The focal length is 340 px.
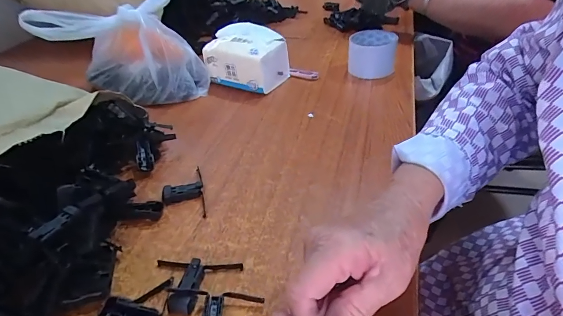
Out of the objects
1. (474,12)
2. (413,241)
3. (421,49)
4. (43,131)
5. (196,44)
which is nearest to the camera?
(413,241)

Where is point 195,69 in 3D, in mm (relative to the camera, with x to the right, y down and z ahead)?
(-154, -159, 605)

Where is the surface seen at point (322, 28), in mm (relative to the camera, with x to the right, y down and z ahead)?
(103, -327, 848)

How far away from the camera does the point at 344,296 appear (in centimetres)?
22.2

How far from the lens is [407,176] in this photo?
0.282 m

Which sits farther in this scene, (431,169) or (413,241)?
(431,169)

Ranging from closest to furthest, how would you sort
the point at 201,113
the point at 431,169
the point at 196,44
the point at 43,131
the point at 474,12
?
the point at 431,169 < the point at 43,131 < the point at 201,113 < the point at 474,12 < the point at 196,44

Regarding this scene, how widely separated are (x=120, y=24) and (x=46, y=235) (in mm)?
408

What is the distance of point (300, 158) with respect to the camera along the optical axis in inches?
17.74

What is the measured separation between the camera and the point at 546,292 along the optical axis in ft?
0.830

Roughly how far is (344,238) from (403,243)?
0.046 meters

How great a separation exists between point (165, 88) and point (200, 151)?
169mm

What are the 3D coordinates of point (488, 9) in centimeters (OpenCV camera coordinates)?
(37.9, -27.3, 61.8)

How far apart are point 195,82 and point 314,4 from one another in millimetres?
556

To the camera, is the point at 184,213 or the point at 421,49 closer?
the point at 184,213

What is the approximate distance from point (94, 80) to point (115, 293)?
451 millimetres

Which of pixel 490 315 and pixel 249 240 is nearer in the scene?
pixel 490 315

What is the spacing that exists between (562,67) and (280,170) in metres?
0.294

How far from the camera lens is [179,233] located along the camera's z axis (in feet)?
1.209

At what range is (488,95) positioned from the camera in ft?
1.041

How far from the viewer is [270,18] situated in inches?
34.23

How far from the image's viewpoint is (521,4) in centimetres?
60.0

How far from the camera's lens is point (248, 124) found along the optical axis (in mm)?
516
